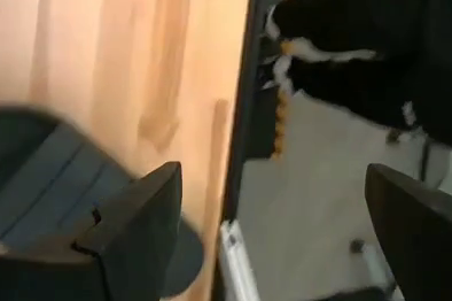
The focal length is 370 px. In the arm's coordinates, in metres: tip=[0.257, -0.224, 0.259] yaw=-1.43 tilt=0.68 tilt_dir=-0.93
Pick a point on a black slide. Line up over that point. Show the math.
Black slide: pixel (5, 162)
Spot straight below the gripper: (83, 126)
Offset right in the picture ~ -0.058 m
Offset up in the picture ~ -0.022 m
Picture right, in the arm's axes = (cos(yaw), sin(yaw)) = (cos(-1.43), sin(-1.43)) = (0.140, -0.990)
Picture up, in the arm's axes = (-sin(yaw), cos(yaw)) = (0.990, 0.140)
Move = offset right * picture right + offset up * picture up = -0.058 * (0.140, -0.990) + (-0.022) * (0.990, 0.140) = (-0.030, 0.054) m
Goal = tip + move = (0.257, -0.224) + (-0.030, 0.054) = (0.227, -0.170) m
Distance to move = sqrt((-0.030)**2 + 0.054**2) = 0.062 m
Lined up before moving (within 0.02 m)? 0.062 >= 0.02, so no
